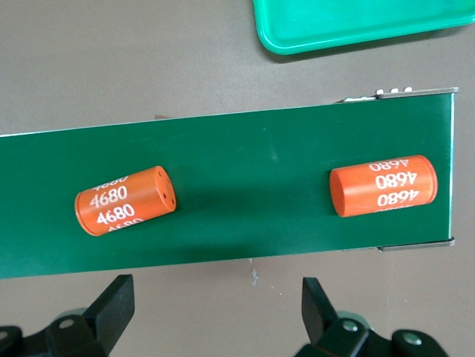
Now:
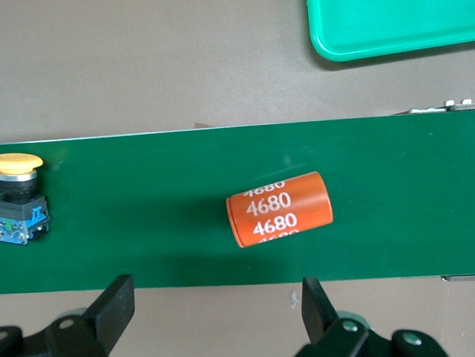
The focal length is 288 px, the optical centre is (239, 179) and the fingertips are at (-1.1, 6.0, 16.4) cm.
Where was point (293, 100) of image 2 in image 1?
[246, 92]
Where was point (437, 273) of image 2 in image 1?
[373, 245]
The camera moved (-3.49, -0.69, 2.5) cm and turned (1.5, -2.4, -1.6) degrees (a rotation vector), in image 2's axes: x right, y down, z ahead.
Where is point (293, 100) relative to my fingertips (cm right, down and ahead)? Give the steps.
In image 1: (246, 92)
Lens distortion: small
Without the rotation = (246, 92) rotated by (-1.5, 2.4, 1.6) degrees = (260, 100)
Parallax in x = 260 - 293 = -33 px
Pixels from centre = 260 - 239 = 21 px
Depth = (focal length * move right - pixels from centre * move ahead) / parallax = (288 * (-3.49) - 21 * 2.5) / (-33) = (-1005.12 - 52.5) / (-33) = -1057.62 / (-33) = 32.0 cm
Right of the camera = (x - centre x) * depth / focal length = (293 - 239) * 32.0 / 288 = 6.0 cm
Down from the camera = (y - centre y) * depth / focal length = (100 - 179) * 32.0 / 288 = -8.8 cm
From the fingertips = (right, down, depth) - fingertips = (6.0, -8.8, 32.0) - (-1.1, 6.0, 16.4) = (7.1, -14.8, 15.6) cm
Would closing now pinch that exact spot? no
